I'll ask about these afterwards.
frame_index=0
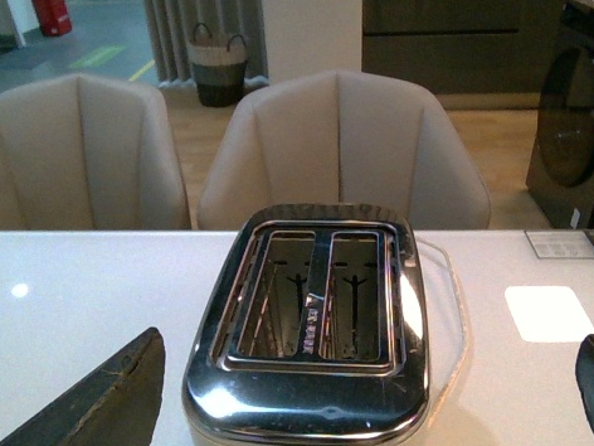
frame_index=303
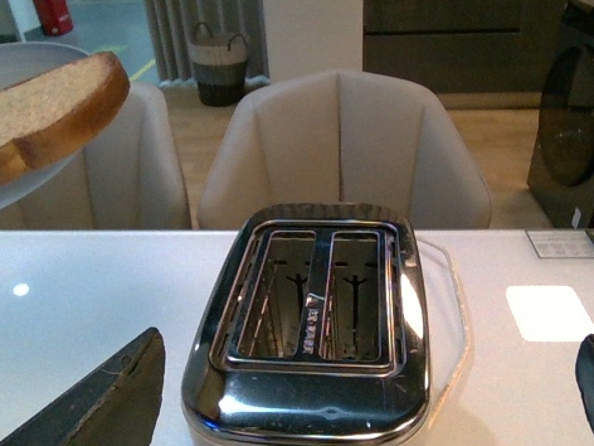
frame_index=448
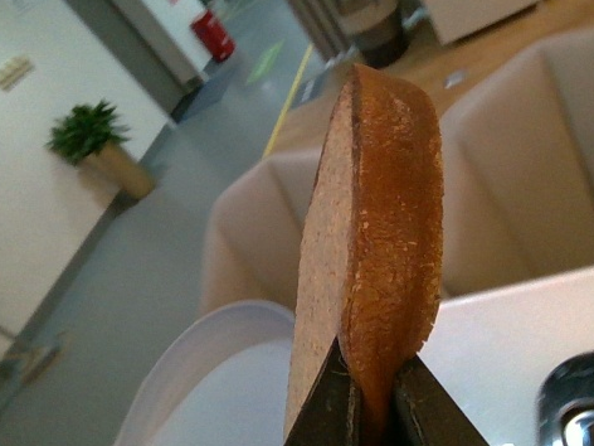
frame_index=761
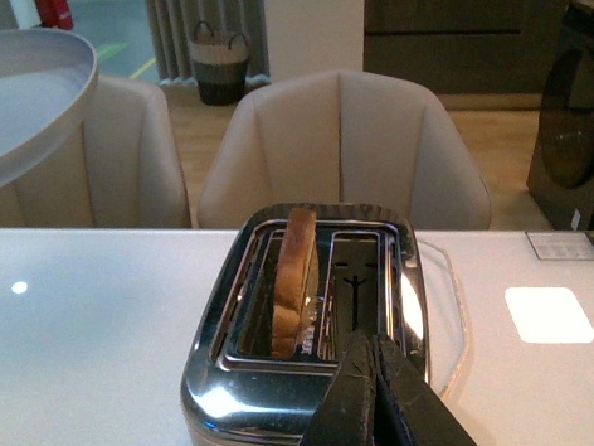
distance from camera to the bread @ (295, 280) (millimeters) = 336
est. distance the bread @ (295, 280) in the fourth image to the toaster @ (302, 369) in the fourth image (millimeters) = 63
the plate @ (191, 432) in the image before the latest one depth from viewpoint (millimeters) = 348
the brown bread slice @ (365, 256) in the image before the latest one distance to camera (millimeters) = 83
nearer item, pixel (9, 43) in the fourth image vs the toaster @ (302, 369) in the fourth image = toaster @ (302, 369) in the fourth image
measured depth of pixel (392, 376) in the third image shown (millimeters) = 81
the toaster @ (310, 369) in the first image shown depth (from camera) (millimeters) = 298
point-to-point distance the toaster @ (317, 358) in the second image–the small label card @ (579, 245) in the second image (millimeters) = 569
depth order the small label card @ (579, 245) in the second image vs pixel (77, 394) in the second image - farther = small label card @ (579, 245) in the second image
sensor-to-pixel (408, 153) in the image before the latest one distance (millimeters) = 90
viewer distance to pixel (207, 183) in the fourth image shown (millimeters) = 857
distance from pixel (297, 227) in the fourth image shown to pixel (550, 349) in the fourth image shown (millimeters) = 364
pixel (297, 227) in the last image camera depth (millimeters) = 375
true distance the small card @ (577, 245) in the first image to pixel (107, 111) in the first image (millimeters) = 849
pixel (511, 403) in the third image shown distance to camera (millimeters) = 538
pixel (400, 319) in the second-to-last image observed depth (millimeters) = 82
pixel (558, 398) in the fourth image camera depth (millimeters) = 494
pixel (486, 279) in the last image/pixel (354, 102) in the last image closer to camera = pixel (486, 279) in the last image
